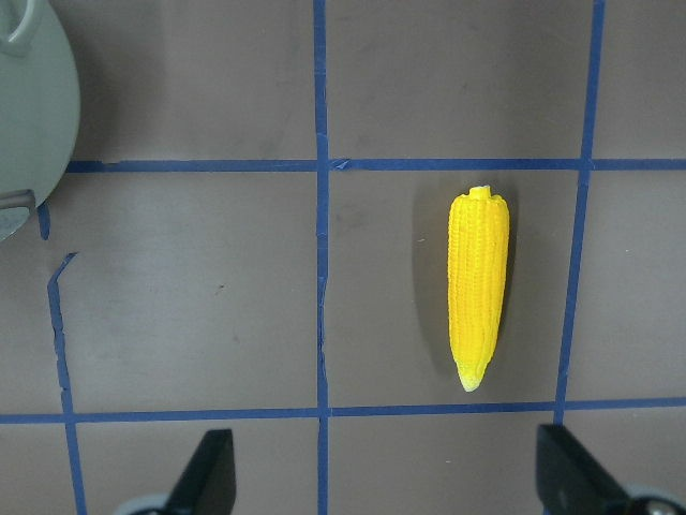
Is it the spot at (386, 28) or the spot at (183, 490) that's farther from the camera?
The spot at (386, 28).
I'd like to know the distance between the spot at (392, 382) and the spot at (473, 296).
About 125 millimetres.
is the spot at (518, 393) more distant from the lens than the spot at (416, 47)
Answer yes or no.
Yes.
